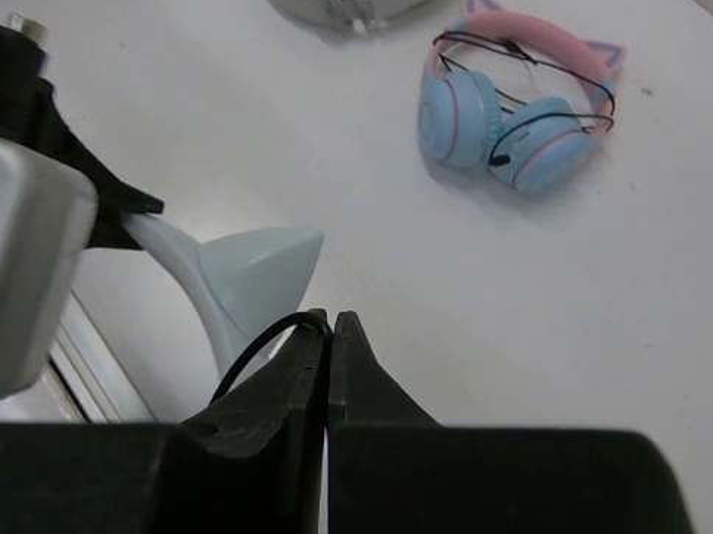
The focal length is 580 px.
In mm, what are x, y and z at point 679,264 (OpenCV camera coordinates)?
(283, -3, 504)

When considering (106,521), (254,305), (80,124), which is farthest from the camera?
(80,124)

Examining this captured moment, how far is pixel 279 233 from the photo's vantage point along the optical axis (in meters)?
0.220

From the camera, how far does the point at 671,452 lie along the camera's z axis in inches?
17.44

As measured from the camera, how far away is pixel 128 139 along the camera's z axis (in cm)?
52.1

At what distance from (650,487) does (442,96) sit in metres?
0.467

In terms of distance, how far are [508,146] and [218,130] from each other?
26.0cm

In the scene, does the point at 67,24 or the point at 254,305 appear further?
the point at 67,24

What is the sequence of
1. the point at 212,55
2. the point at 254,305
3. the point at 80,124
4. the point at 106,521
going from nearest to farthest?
the point at 106,521 < the point at 254,305 < the point at 80,124 < the point at 212,55

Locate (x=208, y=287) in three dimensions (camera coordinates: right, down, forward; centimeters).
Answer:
(-5.4, 0.7, 20.9)

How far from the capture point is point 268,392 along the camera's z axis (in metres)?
0.090

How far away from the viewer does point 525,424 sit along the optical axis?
1.459ft

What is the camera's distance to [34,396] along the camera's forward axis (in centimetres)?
43.0

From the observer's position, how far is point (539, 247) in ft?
1.645

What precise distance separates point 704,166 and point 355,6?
0.367 m

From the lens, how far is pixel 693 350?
47.5 centimetres

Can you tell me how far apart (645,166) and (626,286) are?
5.03 inches

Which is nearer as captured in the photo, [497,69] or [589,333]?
[589,333]

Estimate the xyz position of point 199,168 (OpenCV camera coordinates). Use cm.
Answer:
(-14.0, -8.8, 51.3)

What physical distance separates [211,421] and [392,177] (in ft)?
1.499

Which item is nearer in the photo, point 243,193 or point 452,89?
point 452,89

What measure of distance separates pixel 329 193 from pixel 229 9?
239 millimetres

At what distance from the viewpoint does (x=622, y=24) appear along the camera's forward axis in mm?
607
